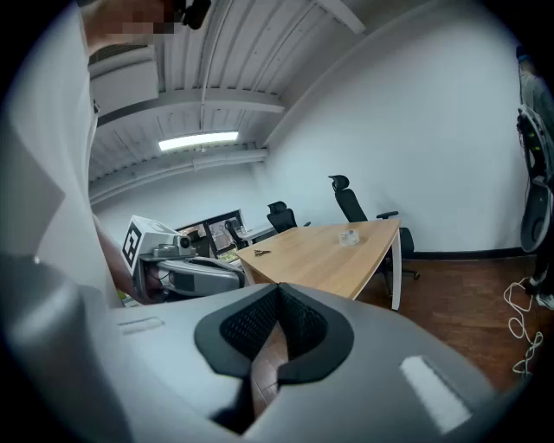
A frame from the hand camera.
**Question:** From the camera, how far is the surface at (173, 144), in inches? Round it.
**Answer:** 56in

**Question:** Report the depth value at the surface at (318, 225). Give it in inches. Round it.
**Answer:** 91in

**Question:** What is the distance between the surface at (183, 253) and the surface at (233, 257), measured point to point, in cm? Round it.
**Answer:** 336cm

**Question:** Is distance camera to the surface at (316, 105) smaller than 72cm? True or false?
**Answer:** false

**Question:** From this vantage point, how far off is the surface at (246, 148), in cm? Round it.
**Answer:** 319cm

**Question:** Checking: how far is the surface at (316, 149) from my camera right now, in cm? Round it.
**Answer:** 188cm

